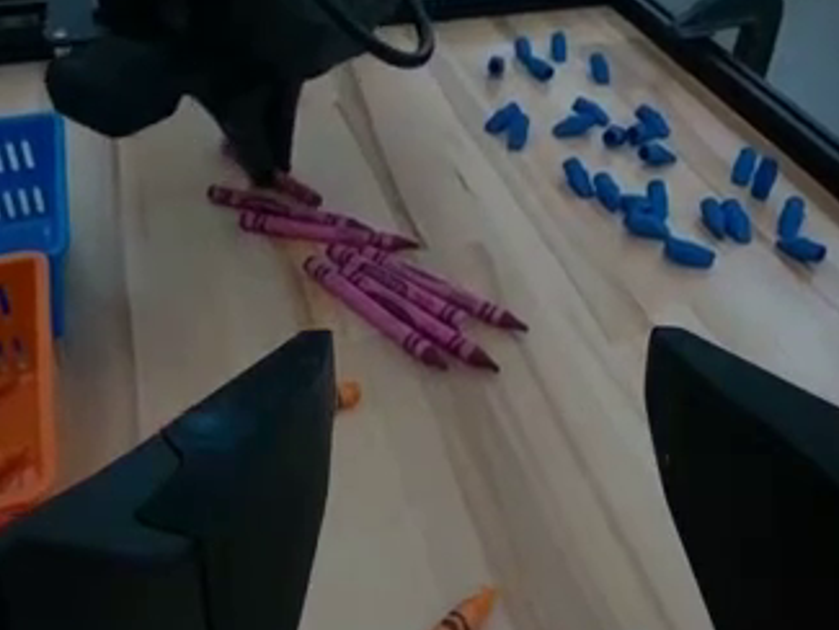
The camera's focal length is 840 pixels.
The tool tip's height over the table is 193 mm.
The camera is 274 mm above the table.
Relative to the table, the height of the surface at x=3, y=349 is 20 mm.
